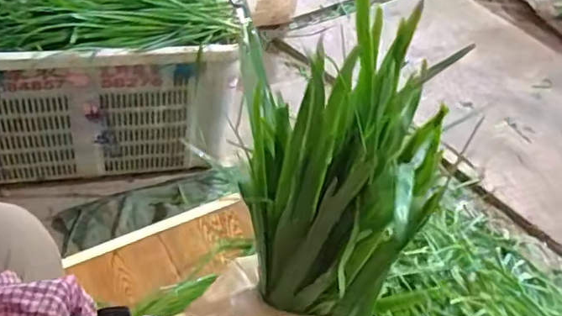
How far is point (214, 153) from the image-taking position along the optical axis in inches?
47.57

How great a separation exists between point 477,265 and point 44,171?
33.98 inches

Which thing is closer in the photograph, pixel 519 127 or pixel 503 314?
pixel 503 314

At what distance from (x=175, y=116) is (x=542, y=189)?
3.006 feet

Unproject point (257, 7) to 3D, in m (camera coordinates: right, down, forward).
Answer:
(-0.080, -0.483, 1.725)

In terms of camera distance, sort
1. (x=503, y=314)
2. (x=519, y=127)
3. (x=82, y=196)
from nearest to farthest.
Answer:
1. (x=503, y=314)
2. (x=82, y=196)
3. (x=519, y=127)

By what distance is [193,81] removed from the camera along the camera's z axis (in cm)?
105.4

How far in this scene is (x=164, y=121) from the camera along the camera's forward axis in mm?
1105

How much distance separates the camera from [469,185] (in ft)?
4.492

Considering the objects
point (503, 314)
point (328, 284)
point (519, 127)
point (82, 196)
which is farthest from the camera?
point (519, 127)

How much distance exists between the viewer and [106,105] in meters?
1.042

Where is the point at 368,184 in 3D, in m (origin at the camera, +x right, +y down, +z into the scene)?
(0.044, 0.012, 0.292)

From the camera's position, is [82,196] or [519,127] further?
[519,127]

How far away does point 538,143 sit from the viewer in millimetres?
1554

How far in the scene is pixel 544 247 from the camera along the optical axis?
1.276 m

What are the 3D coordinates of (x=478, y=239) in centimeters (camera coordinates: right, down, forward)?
(40.7, 16.3, 122.2)

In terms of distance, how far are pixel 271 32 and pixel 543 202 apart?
953 mm

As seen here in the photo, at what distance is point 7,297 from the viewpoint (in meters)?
0.314

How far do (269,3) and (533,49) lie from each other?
3.108ft

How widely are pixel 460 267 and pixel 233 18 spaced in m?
0.607

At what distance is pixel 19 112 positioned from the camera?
1.002 meters

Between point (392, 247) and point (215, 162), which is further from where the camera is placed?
point (215, 162)

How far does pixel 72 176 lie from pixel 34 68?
0.309 metres
